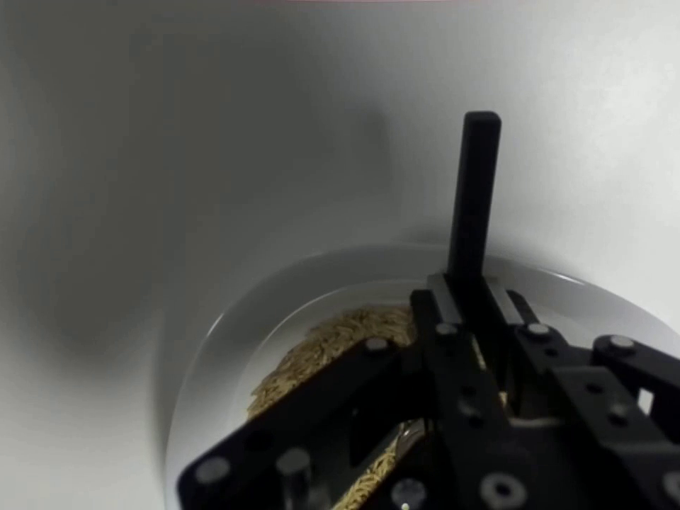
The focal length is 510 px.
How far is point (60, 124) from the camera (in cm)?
19.7
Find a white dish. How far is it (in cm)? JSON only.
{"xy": [212, 386], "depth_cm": 21.6}
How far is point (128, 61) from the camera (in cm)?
19.0
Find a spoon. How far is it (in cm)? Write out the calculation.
Pixel: (475, 192)
Edge pixels: (462, 283), (484, 111)
Size in the image = sqrt((484 - 462)^2 + (283 - 111)^2) = 173 px
Physical size ≈ 5.3 cm
Depth = focal length * physical size / size in the image = 510 * 5.3 / 173 = 15.6 cm
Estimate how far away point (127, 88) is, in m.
0.193
